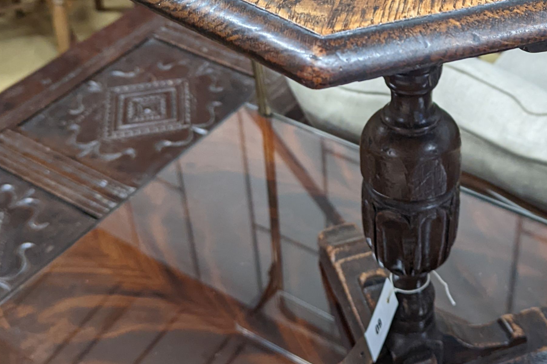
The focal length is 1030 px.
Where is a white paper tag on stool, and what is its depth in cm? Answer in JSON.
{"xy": [381, 319], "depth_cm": 78.8}
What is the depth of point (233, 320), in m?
0.956
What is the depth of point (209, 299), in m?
0.977
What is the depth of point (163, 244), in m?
1.026
